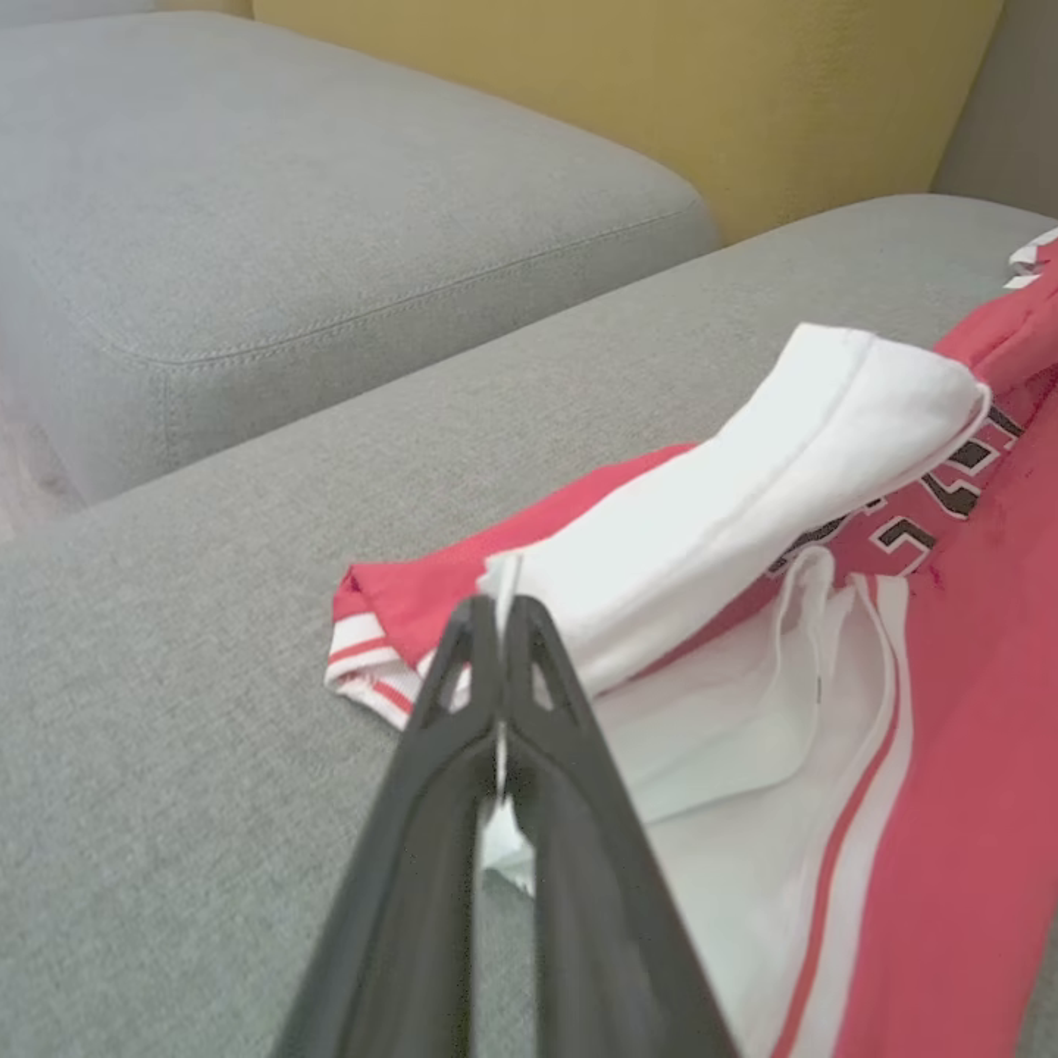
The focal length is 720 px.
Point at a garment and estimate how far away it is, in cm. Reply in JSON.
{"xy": [880, 670], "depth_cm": 19.3}
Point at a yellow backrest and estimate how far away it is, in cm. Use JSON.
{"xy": [788, 97], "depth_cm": 61.3}
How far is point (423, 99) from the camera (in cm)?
71.6
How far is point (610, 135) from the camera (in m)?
0.75
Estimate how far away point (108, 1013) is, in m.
0.15
